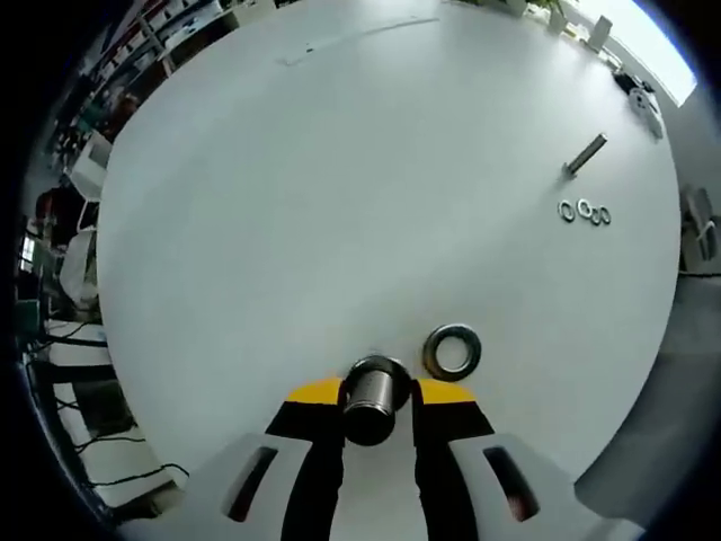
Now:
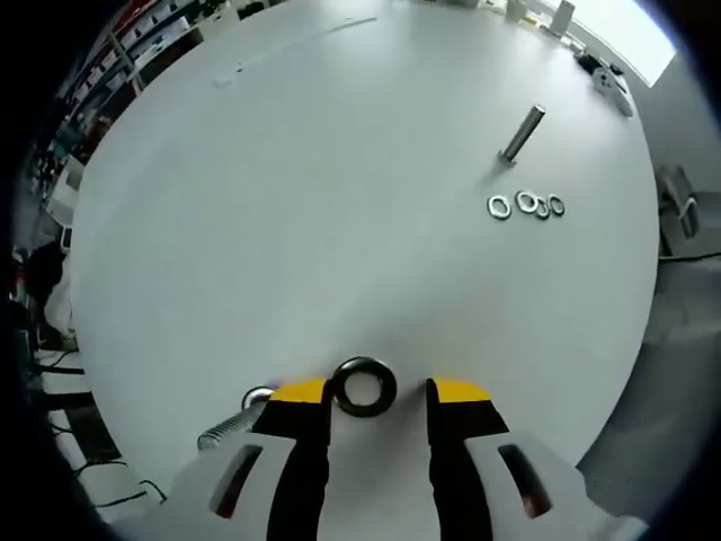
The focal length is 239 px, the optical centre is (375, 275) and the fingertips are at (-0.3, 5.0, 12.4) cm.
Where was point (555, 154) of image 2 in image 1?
[603, 169]
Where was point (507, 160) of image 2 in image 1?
[571, 172]
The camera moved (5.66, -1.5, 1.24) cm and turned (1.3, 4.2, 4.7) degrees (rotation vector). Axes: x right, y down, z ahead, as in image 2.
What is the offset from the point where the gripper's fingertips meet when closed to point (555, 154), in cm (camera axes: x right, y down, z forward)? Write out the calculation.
In image 1: (603, 169)
Lens distortion: too large to triangulate
Estimated depth ≈ 16.2 cm
Right of the camera ≈ 17.7 cm
Down from the camera ≈ -11.9 cm
Offset = (right, down, depth) - fingertips = (17.7, -11.9, 16.2) - (-0.3, 5.0, 12.4) = (18.0, -16.9, 3.8) cm
If I closed now, would that point be between the fingertips? no
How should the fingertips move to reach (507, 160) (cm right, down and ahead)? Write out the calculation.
In image 1: (571, 172)
Lens distortion: too large to triangulate
Estimated depth ≈ 15.7 cm
Right of the camera ≈ 10.8 cm
Down from the camera ≈ -9.4 cm
Offset = (right, down, depth) - fingertips = (10.8, -9.4, 15.7) - (-0.3, 5.0, 12.4) = (11.1, -14.4, 3.3) cm
If I closed now, would that point be between the fingertips? no
